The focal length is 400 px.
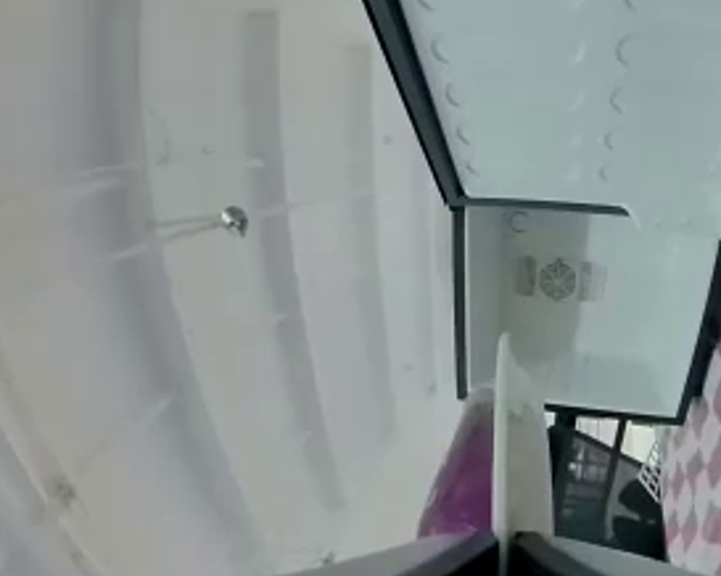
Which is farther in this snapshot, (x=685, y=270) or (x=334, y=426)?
(x=334, y=426)

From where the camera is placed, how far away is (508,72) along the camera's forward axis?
38.5 cm

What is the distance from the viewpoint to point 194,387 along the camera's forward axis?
3228 millimetres

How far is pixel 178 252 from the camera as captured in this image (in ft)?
9.904

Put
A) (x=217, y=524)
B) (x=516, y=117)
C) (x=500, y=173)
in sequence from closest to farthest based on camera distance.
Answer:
(x=516, y=117) → (x=500, y=173) → (x=217, y=524)

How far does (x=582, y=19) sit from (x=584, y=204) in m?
0.277

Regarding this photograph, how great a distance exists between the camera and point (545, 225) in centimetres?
79.5

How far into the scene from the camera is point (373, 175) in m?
4.735

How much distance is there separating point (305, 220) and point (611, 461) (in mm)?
3540

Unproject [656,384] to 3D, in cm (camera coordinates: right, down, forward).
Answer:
(60.4, 19.3, 65.5)

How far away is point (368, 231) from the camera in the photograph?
471.0 centimetres

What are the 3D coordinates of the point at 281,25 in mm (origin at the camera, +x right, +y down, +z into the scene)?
(-844, -2353, 3567)

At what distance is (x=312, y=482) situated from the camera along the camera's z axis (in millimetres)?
4129

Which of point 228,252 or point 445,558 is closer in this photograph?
point 445,558

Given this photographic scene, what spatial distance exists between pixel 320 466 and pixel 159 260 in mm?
2568

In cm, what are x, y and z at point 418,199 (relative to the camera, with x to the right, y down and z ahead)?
(69.4, -112.8, 510.2)

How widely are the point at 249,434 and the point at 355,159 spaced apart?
300.2 cm

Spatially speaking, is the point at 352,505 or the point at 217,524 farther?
the point at 352,505

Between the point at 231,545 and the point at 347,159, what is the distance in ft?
13.110

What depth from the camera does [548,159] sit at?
0.471 m

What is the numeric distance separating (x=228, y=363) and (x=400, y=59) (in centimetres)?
333.0

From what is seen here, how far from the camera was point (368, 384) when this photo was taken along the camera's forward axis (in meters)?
4.350

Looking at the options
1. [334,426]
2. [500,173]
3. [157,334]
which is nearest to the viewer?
[500,173]
